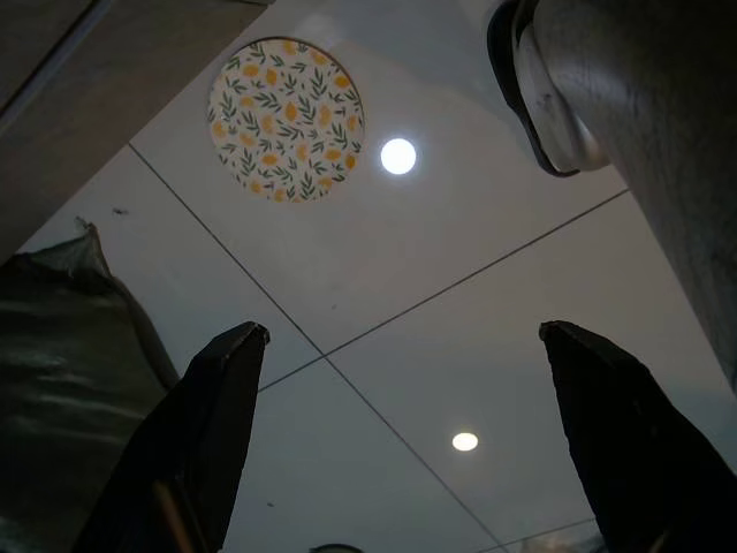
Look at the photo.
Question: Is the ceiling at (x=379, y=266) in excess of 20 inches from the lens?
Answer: Yes.

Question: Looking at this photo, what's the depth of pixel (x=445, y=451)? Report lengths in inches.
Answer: 33.6 inches.

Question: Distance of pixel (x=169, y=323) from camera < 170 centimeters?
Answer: Yes.

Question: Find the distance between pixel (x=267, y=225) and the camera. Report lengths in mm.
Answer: 671 millimeters.

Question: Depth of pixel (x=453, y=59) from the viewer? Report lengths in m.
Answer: 0.548 meters.

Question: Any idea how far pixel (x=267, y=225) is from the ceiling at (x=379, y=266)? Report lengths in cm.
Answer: 17.0 centimeters.

